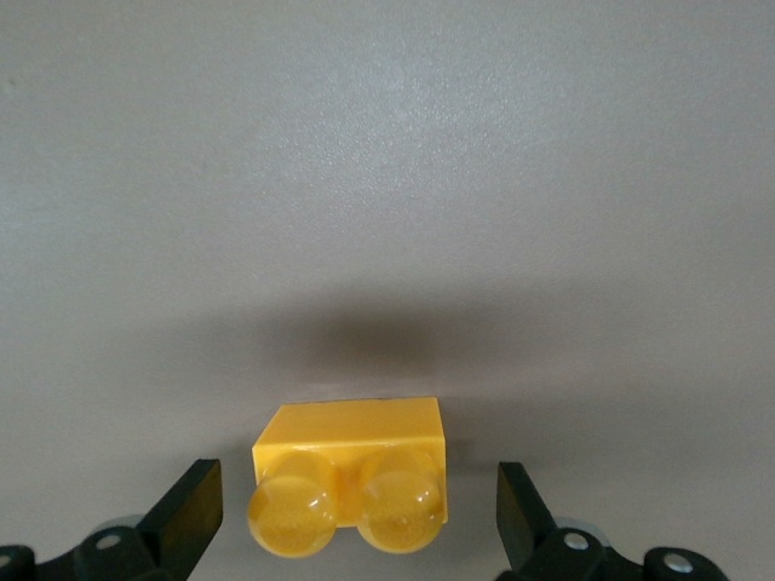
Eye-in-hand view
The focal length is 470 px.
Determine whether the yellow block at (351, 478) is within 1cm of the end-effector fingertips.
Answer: No.
